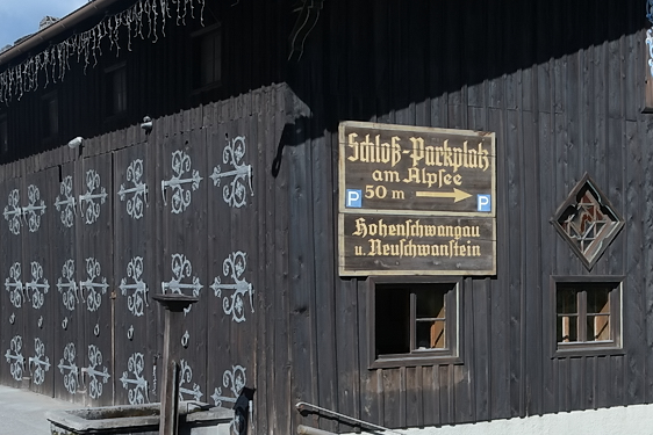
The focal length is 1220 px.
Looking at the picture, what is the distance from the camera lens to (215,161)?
43.6ft

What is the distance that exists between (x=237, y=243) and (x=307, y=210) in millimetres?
1088

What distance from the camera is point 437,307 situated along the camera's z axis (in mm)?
13120

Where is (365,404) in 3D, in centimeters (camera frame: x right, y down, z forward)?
(40, 187, 1241)

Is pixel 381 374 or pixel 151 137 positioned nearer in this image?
pixel 381 374

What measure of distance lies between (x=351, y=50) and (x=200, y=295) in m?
3.26

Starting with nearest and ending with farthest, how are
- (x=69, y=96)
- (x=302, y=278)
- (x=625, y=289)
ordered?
(x=302, y=278) < (x=625, y=289) < (x=69, y=96)

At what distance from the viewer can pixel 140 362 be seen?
15151 mm

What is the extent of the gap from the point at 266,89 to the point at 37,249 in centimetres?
773

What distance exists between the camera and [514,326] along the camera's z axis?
44.3 feet

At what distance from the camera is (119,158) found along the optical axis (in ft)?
51.6

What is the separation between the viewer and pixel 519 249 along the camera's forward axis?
13.5 m

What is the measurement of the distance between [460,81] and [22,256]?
9.06m

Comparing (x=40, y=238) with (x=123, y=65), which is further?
(x=40, y=238)

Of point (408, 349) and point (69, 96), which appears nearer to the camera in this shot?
point (408, 349)

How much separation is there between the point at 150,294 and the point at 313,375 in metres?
3.51

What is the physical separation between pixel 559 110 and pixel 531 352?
2805mm

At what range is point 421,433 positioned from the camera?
12.8 m

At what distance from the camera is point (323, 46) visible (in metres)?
12.2

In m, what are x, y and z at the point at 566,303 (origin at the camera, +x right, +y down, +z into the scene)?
(2.81, 1.01, 14.19)

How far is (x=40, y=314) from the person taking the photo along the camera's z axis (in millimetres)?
18826

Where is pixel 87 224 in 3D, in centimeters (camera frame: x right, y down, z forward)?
(-319, 8, 1679)

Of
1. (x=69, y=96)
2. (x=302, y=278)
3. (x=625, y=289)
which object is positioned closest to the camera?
(x=302, y=278)
